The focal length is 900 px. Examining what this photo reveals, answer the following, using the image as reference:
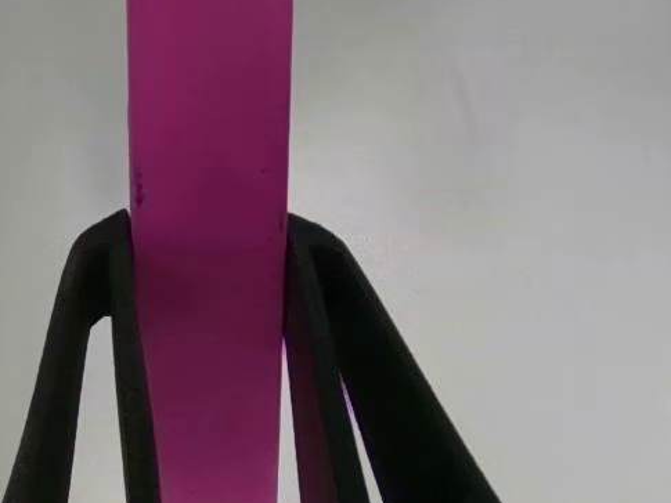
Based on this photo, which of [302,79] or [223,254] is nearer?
[223,254]

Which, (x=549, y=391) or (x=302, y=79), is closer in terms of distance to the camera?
(x=302, y=79)

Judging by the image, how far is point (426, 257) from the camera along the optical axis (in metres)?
0.221

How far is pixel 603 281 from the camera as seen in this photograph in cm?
23.4

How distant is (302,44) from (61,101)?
5.3cm

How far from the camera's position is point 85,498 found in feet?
0.747

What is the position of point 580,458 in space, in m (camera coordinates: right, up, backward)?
(0.064, -0.056, -0.256)

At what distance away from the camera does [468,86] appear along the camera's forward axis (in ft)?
0.675

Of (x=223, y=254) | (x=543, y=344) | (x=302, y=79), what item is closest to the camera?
(x=223, y=254)

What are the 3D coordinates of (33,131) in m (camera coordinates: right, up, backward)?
(-0.065, 0.026, -0.187)

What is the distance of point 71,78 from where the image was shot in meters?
0.184

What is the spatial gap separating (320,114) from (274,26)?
9.1cm

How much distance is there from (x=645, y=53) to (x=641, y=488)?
12.1cm

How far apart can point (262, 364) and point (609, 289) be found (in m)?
0.136

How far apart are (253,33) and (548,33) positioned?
0.369ft

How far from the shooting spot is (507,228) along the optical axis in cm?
22.2

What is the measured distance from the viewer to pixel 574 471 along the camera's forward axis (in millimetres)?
258

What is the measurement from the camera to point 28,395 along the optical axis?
21.1 cm

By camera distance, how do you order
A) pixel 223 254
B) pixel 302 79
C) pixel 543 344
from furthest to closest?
pixel 543 344 > pixel 302 79 > pixel 223 254

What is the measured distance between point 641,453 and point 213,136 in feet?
0.619

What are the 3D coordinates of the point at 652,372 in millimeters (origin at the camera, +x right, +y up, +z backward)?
(79, -31, -249)

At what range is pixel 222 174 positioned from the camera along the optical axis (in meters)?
0.113
